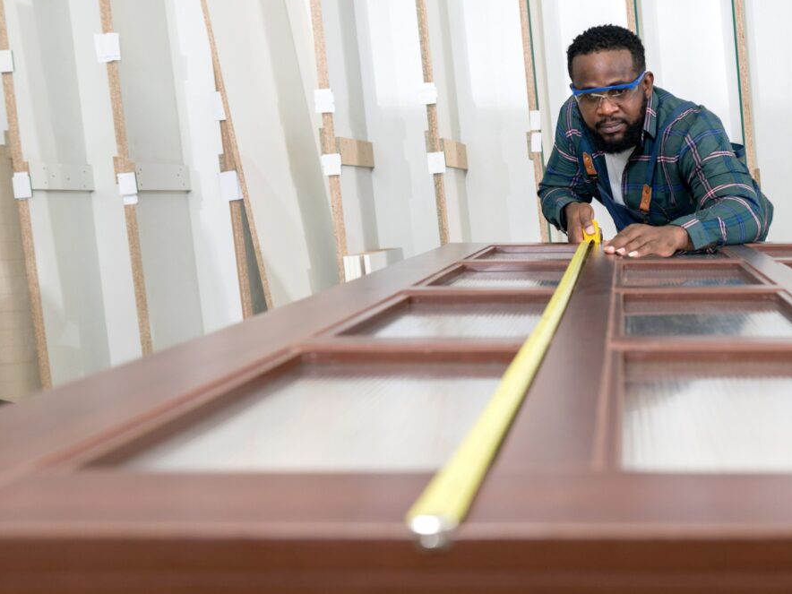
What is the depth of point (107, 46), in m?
3.387
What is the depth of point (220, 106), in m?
3.773
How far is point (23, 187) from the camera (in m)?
3.453
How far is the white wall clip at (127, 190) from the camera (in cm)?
345.1
